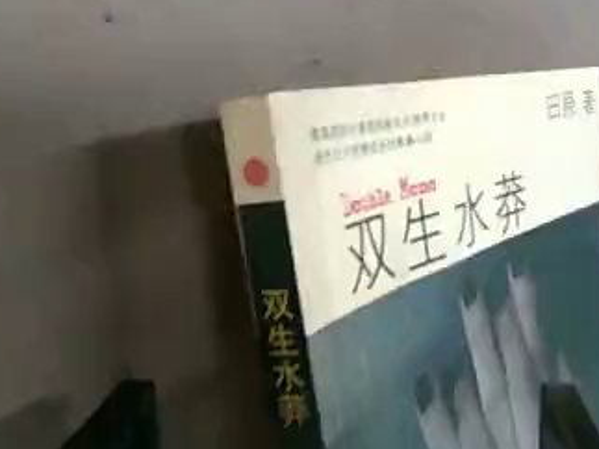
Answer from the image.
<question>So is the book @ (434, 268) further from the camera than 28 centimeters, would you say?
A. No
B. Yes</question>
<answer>A.</answer>
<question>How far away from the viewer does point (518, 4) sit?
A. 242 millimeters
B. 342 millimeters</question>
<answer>A.</answer>
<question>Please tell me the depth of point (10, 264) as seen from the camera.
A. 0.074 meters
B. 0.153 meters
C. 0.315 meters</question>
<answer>B.</answer>
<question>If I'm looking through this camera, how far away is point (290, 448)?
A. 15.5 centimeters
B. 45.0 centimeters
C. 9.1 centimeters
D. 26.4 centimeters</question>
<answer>A.</answer>
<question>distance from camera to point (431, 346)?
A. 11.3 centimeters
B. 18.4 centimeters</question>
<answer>B.</answer>
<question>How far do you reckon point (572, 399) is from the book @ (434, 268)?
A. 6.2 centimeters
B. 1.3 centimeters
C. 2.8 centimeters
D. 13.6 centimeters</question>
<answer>A.</answer>
